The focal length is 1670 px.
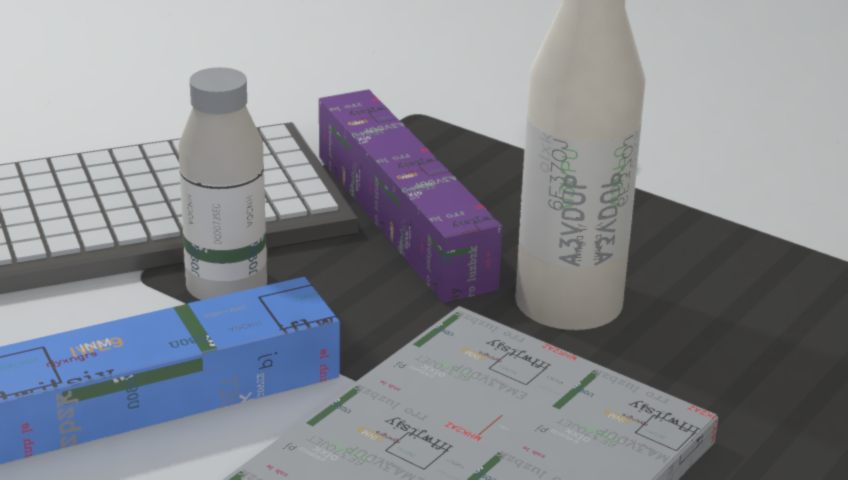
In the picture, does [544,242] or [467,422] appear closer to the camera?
[467,422]

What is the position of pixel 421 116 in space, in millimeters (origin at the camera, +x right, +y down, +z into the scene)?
(-2, -83, 1129)

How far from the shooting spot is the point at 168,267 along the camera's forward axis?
3.136ft

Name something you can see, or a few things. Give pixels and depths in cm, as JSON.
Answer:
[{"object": "box", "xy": [410, 196], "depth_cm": 94.5}]

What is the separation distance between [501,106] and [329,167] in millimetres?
151

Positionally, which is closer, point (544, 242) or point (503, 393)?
point (503, 393)

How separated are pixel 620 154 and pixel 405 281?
0.515ft

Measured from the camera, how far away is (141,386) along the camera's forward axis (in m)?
0.813

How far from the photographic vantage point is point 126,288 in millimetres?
938

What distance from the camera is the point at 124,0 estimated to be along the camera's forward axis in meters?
1.290

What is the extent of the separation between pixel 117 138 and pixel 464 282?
291 mm

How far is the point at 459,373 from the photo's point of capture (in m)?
0.845

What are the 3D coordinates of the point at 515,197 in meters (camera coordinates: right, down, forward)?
(0.057, -0.026, 1.036)

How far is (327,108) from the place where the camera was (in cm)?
104.0

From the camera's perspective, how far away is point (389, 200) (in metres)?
0.973

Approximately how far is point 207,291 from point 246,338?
3.85 inches

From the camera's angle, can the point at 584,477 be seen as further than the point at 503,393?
No

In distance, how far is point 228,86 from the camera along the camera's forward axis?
872 mm
